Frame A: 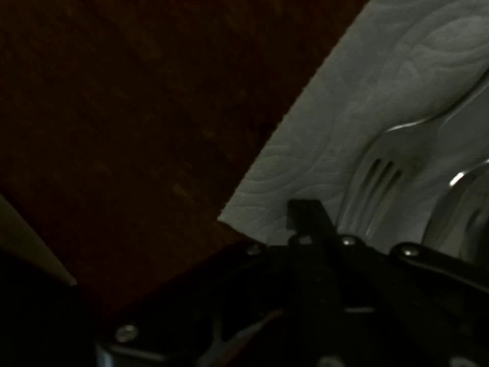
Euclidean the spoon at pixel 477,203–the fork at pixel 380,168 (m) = 0.046
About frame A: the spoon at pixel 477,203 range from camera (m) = 0.161
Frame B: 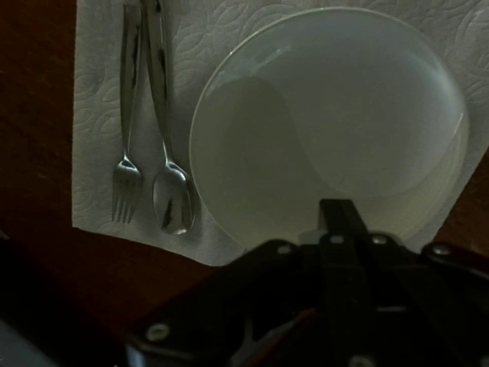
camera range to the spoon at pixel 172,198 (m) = 0.343
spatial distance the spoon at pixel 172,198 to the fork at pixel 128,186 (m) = 0.041
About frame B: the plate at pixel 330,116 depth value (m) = 0.305
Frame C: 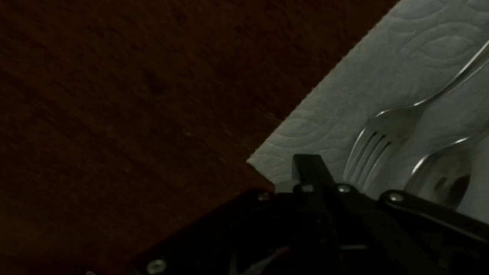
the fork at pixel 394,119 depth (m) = 0.169
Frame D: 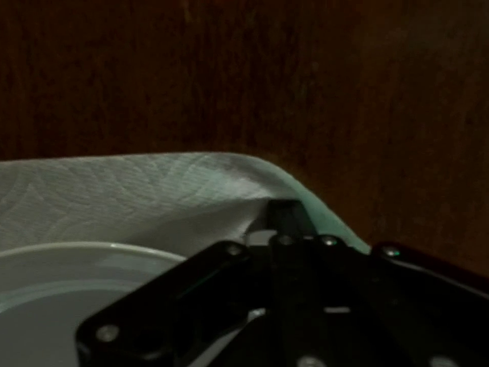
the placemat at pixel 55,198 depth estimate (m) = 0.153
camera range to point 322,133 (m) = 0.159
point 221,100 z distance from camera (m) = 0.149
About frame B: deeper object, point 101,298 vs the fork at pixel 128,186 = point 101,298
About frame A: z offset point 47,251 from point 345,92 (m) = 0.048
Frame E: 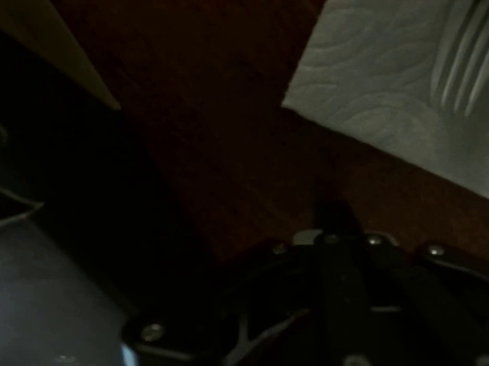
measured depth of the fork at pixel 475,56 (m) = 0.127
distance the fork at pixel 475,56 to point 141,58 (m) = 0.121
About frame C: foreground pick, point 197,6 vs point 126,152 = point 197,6
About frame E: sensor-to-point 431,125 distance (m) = 0.144
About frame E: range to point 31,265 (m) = 0.125
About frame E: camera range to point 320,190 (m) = 0.175
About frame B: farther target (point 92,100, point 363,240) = point 92,100
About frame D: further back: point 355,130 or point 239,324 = point 355,130
